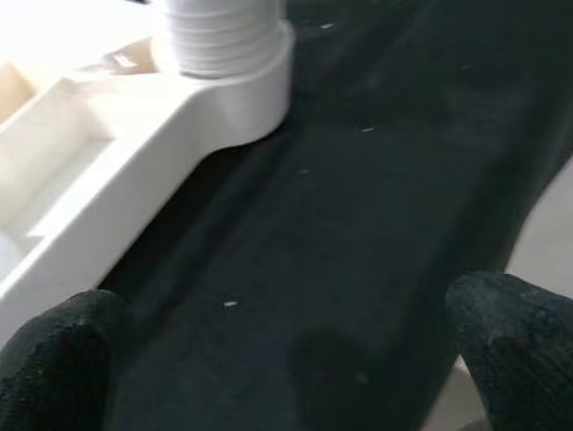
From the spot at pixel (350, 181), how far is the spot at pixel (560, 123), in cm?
10 centimeters

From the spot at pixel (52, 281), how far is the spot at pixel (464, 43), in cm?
24 centimeters

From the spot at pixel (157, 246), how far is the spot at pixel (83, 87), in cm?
8 centimeters

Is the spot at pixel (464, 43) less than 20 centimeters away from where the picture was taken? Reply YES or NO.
NO

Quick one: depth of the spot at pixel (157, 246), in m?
0.21 meters

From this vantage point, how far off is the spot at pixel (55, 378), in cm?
7 centimeters

